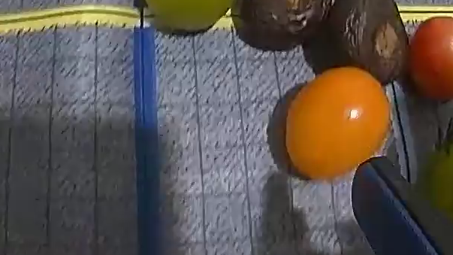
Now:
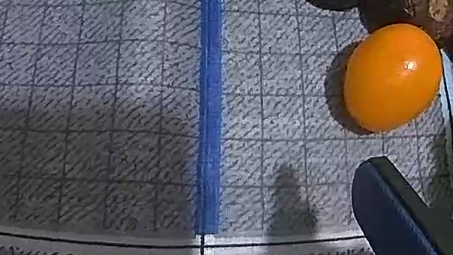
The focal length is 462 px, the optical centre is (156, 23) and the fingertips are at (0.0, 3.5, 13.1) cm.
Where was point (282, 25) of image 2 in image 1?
[219, 73]
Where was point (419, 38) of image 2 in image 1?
[363, 81]
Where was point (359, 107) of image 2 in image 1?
[303, 156]
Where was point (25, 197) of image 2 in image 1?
out of view
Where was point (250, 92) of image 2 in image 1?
[188, 147]
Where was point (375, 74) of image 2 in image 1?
[317, 122]
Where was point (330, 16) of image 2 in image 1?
[272, 58]
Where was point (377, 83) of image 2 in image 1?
[320, 130]
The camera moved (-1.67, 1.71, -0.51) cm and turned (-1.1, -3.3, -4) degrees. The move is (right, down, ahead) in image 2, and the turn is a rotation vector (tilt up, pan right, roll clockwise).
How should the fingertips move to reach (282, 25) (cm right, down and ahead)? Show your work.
Same point in image 1: (219, 73)
Lens distortion: small
With the camera's turn undone = (219, 73) rotated by (1.1, 3.3, 4) degrees = (243, 70)
Shift in y = 70 - 25 = 45 px
Pixels from centre = 70 - 23 = 47 px
Depth = (focal length * move down - pixels from centre * move ahead) / shift = (462 * 1.71 - 47 * (-0.51)) / 45 = (790.02 - (-23.97)) / 45 = 813.99 / 45 = 18.1 cm
Right of the camera: about 5.1 cm
Down from the camera: about 0.1 cm
Offset = (right, down, depth) - fingertips = (5.1, 0.1, 18.1) - (0.0, 3.5, 13.1) = (5.1, -3.4, 5.0) cm
Would the fingertips close on that exact spot? no
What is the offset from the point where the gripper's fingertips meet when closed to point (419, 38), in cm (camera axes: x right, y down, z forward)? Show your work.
Same point in image 1: (363, 81)
Lens distortion: too large to triangulate
Estimated depth: about 14.2 cm
Right of the camera: about 9.2 cm
Down from the camera: about 0.5 cm
Offset = (right, down, depth) - fingertips = (9.2, 0.5, 14.2) - (0.0, 3.5, 13.1) = (9.2, -3.0, 1.1) cm
Would the fingertips close on that exact spot? no
